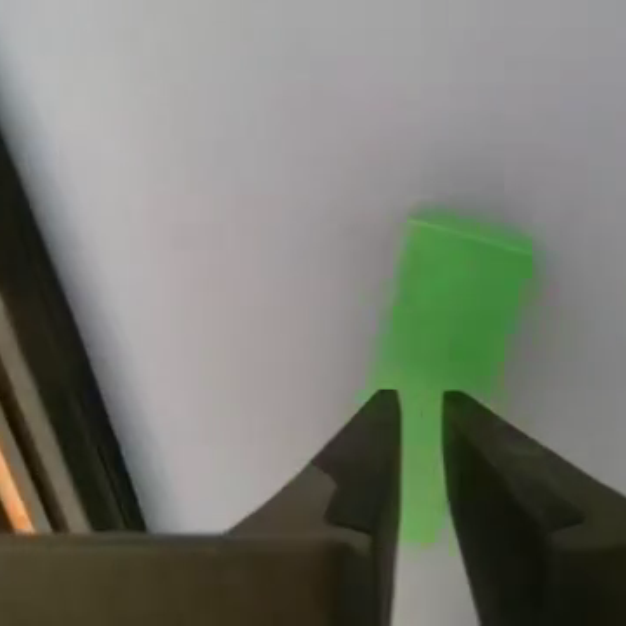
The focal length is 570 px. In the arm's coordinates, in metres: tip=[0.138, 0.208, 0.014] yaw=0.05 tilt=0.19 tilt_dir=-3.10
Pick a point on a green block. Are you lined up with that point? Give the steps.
Green block: at (466, 261)
Where the gripper would land: (432, 368)
Offset right in the image ≈ 0.007 m
Offset up in the image ≈ 0.026 m
Image right, in the arm's axes = (cos(yaw), sin(yaw)) = (cos(0.05), sin(0.05)) = (0.999, 0.050)
Image up, in the arm's axes = (-sin(yaw), cos(yaw)) = (-0.050, 0.999)
Move = offset right × image right + offset up × image up = 0.007 × (0.999, 0.050) + 0.026 × (-0.050, 0.999) = (0.006, 0.026) m
Target = tip + move = (0.138, 0.208) + (0.006, 0.026) = (0.144, 0.234) m
Length of the move = √(0.006² + 0.026²) = 0.027 m
Lined up (within 0.02 m)? 0.027 ≥ 0.02, so no
